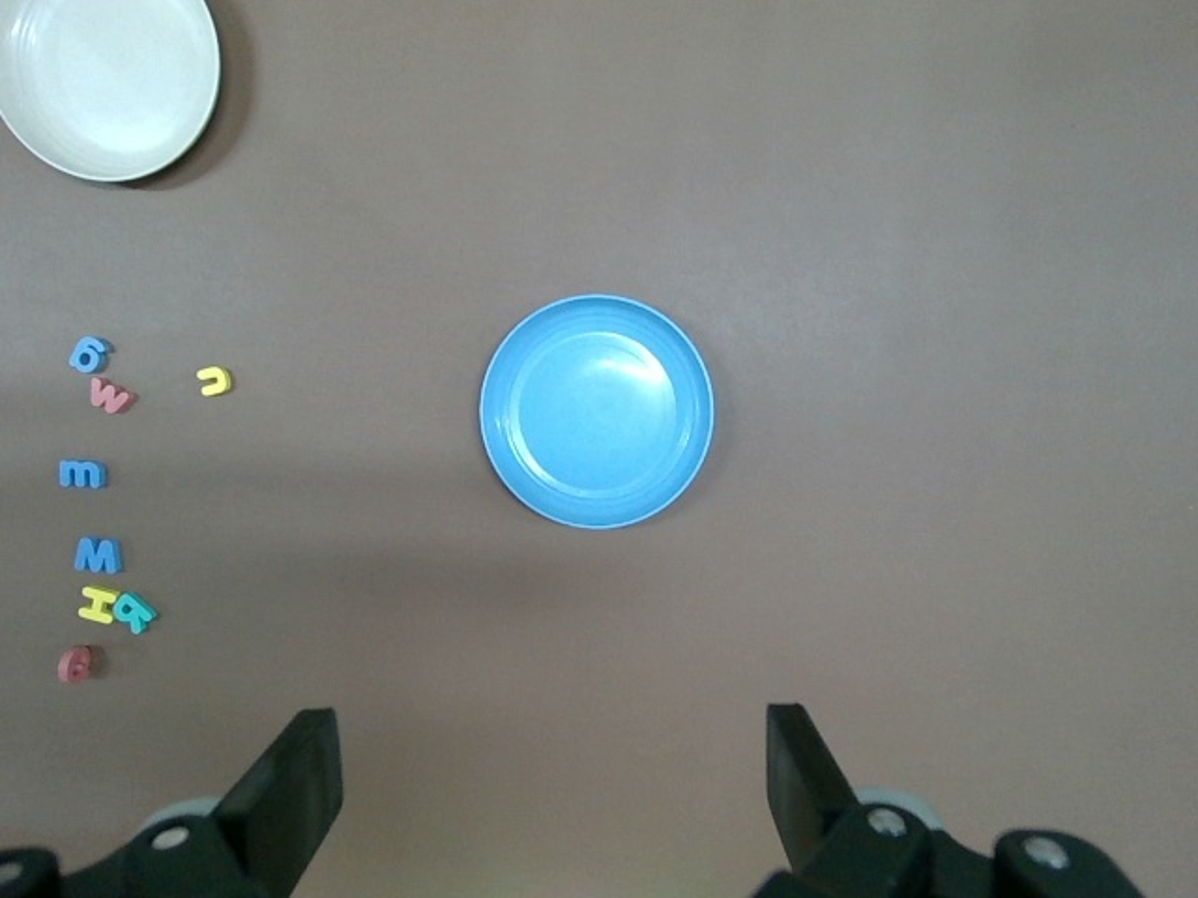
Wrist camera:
beige plate in frame = Yep.
sky blue plate pixel = [599, 410]
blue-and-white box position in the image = Blue-and-white box not found.
